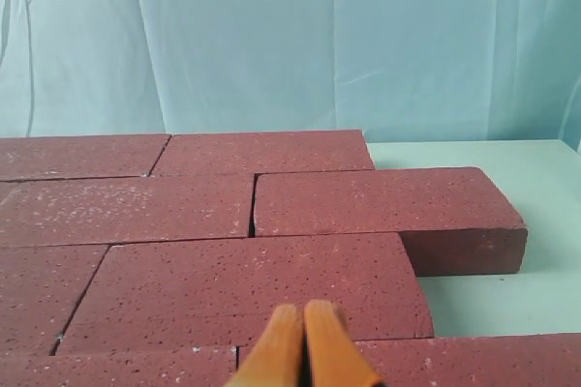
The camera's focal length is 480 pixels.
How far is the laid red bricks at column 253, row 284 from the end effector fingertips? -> approx 23 centimetres
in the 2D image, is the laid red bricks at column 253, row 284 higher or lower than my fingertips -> higher
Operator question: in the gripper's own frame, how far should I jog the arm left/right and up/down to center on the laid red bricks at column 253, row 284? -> 4 centimetres left, 10 centimetres down
